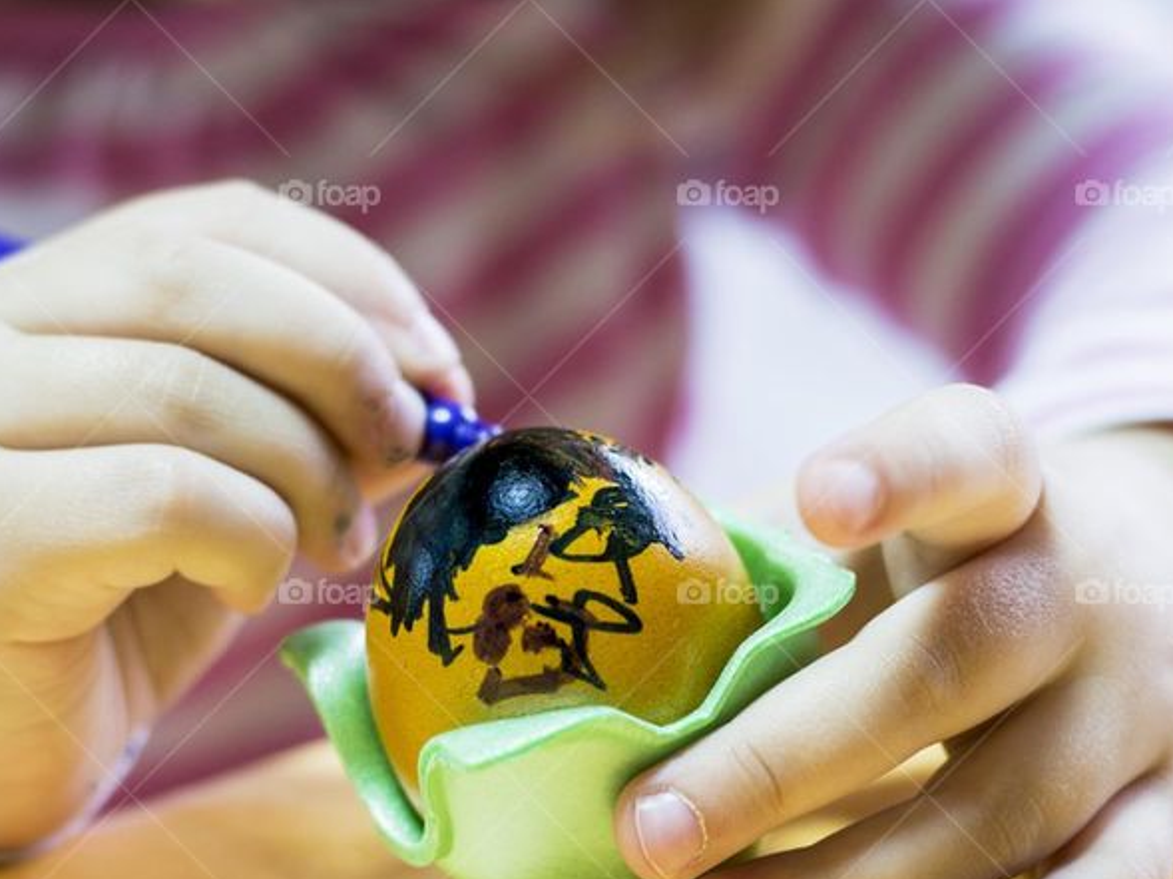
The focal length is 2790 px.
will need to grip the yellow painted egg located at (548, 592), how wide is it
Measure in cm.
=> 4.4
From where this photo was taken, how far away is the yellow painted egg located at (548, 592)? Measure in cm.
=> 32.1
